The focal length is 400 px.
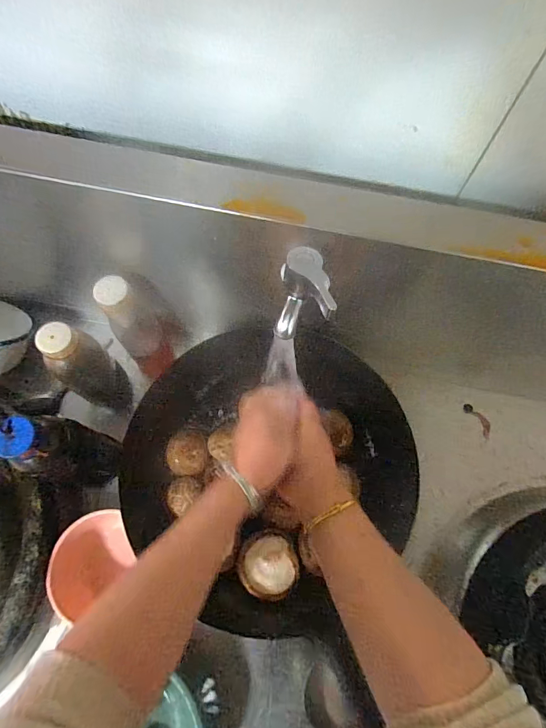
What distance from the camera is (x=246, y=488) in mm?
365

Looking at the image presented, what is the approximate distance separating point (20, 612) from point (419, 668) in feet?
1.353

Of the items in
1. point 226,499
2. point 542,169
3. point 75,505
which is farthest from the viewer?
point 542,169

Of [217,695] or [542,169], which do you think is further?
[542,169]

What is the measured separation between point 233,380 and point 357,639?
0.315m

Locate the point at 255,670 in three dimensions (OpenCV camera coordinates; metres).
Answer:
(-0.021, 0.370, 0.480)

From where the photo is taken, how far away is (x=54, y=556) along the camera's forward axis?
1.523 ft

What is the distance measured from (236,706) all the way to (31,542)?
30.6 centimetres

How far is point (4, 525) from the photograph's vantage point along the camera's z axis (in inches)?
17.37

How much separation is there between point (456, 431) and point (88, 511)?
0.541m

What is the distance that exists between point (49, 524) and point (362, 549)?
369 millimetres

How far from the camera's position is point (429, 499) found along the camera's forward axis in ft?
1.968

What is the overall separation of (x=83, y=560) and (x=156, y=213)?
434 mm

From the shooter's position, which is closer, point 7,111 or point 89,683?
point 89,683

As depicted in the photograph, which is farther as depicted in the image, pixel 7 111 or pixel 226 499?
pixel 7 111

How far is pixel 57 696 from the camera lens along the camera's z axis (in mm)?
247

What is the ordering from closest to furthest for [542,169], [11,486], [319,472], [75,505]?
[319,472] < [11,486] < [75,505] < [542,169]

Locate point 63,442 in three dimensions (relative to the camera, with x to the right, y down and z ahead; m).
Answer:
(-0.258, 0.097, 0.489)

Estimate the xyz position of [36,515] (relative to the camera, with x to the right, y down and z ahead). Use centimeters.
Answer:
(-27.6, 17.7, 46.5)

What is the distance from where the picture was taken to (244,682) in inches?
18.76

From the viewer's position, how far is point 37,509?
0.467 m

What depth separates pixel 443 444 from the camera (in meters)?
0.626

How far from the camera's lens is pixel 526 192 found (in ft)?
3.113
